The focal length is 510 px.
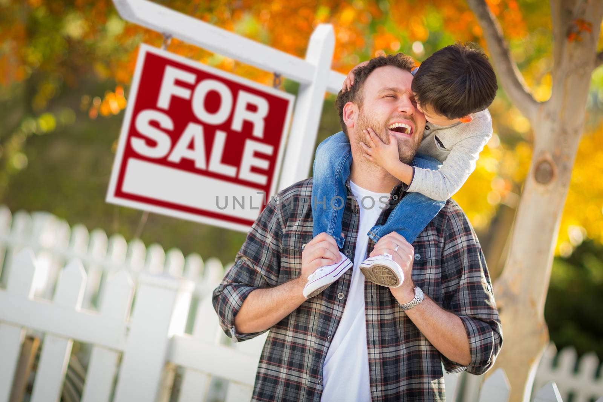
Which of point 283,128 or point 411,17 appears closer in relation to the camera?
point 283,128

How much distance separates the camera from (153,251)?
481cm

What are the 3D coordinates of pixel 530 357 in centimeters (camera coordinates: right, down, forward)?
(137, 94, 305)

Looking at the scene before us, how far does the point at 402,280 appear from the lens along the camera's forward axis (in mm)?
1687

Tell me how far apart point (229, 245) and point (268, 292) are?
8.54 metres

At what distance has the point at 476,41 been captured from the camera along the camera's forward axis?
478cm

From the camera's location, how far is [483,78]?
176 centimetres

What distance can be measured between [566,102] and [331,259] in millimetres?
2091

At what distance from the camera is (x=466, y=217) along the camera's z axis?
77.2 inches

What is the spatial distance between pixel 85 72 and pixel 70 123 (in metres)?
1.51

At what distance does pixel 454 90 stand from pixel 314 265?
76cm

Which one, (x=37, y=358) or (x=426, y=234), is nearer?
(x=426, y=234)

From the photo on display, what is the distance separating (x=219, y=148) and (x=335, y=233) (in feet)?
4.14

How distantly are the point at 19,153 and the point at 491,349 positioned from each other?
10256mm

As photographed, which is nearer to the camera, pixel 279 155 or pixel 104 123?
pixel 279 155

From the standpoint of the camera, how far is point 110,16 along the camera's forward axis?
588 centimetres

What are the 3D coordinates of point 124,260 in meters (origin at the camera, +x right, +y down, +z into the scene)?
(-1.73, 0.58, 4.95)

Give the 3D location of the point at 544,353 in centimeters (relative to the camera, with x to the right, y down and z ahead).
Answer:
(229, 144, 479)

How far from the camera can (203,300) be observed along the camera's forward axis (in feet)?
9.46

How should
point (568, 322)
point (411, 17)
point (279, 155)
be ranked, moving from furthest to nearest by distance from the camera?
point (568, 322) → point (411, 17) → point (279, 155)

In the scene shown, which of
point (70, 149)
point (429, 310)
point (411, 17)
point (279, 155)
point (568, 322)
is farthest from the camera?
point (70, 149)

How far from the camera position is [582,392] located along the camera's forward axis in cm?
476

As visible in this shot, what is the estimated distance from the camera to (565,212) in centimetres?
606
